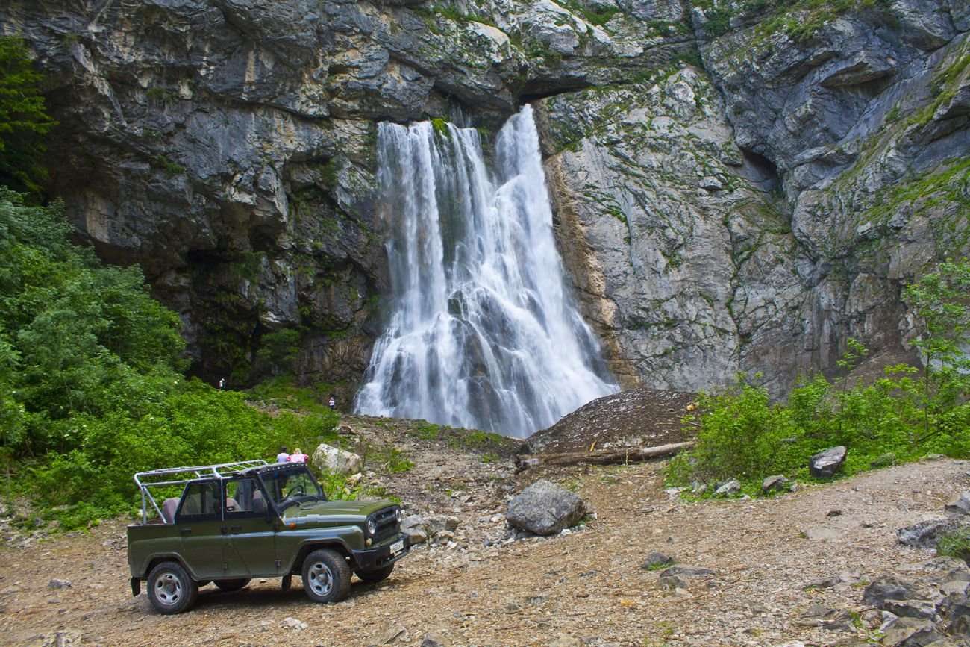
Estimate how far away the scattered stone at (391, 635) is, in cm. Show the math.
Endpoints: (380, 645), (402, 626)
Real size ≈ 24.2 cm
Size in pixels = sqrt((402 - 380)^2 + (645 - 626)^2) = 29 px
Focal length ≈ 660 px
Depth = focal length * real size / size in pixels = 660 * 24.2 / 29 = 550.8 cm
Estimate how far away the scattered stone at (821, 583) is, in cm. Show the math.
Endpoints: (802, 587), (840, 580)
Real size ≈ 31.3 cm
Size in pixels = sqrt((840 - 802)^2 + (587 - 580)^2) = 39 px
Depth = focal length * real size / size in pixels = 660 * 31.3 / 39 = 529.7 cm
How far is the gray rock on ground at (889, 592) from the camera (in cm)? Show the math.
Endpoints: (863, 600), (913, 585)
Real size ≈ 35.9 cm
Size in pixels = sqrt((913 - 863)^2 + (600 - 585)^2) = 52 px
Depth = focal length * real size / size in pixels = 660 * 35.9 / 52 = 455.7 cm
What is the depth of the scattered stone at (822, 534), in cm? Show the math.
Endpoints: (802, 533), (839, 533)
Real size ≈ 39.2 cm
Size in pixels = 839 - 802 = 37 px
Depth = focal length * real size / size in pixels = 660 * 39.2 / 37 = 699.2 cm
